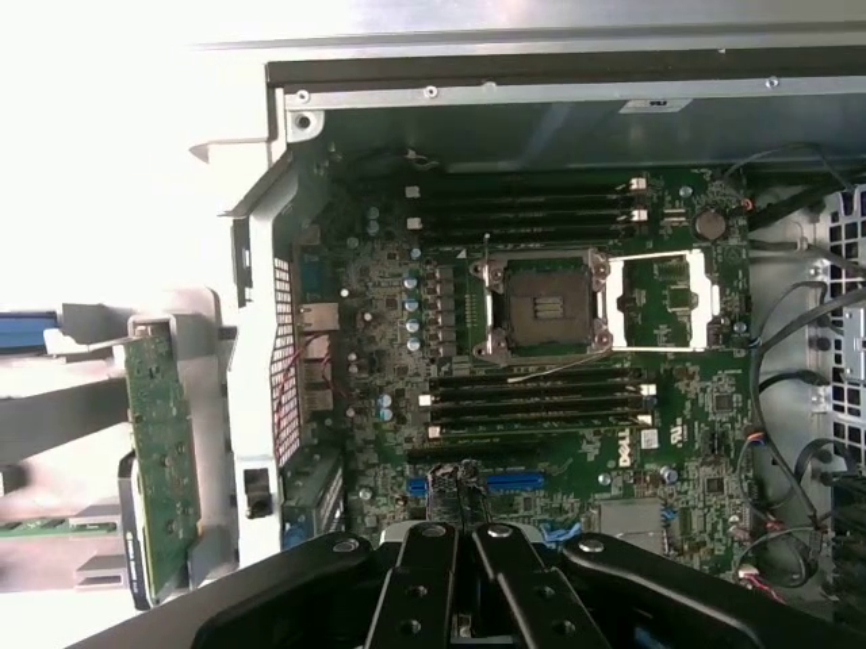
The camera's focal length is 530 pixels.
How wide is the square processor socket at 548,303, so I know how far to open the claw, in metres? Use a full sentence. Width-wise, the square processor socket at 548,303 comes in at 0.057 m.
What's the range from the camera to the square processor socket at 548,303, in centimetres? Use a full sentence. The square processor socket at 548,303 sits 35.8 cm from the camera.
